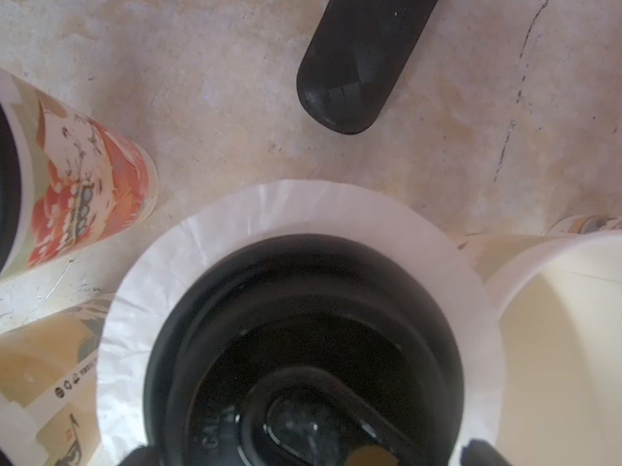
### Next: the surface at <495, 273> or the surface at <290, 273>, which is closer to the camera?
The surface at <290, 273>.

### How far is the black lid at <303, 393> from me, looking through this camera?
Roughly 9.0 cm.

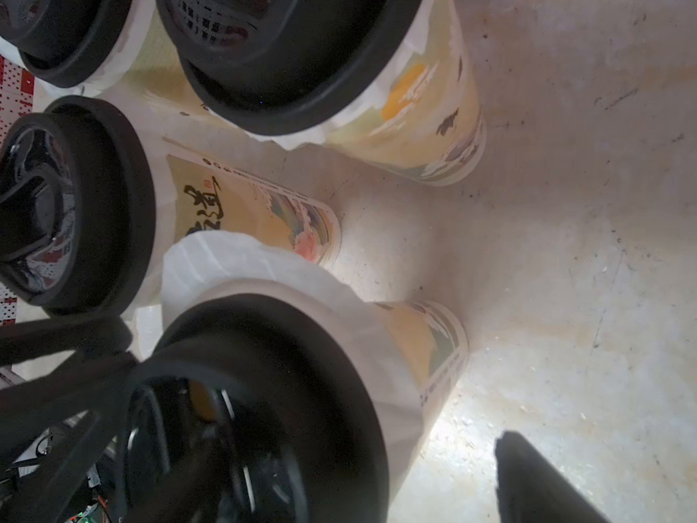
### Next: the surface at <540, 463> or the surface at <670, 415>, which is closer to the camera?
The surface at <540, 463>.

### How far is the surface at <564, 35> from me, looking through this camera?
Roughly 21.6 cm.

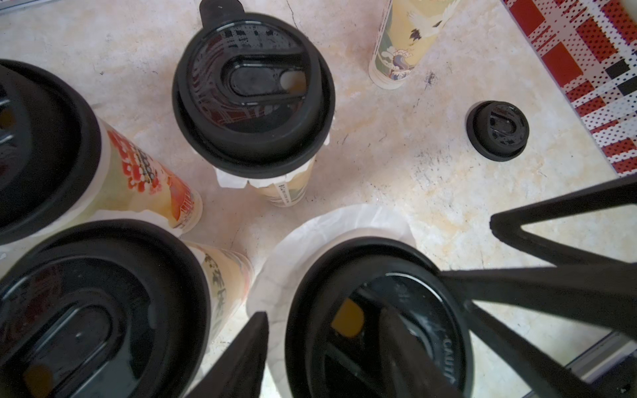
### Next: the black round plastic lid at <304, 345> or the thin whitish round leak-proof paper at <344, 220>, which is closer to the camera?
The black round plastic lid.

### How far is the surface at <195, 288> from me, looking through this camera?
Roughly 10.4 cm.

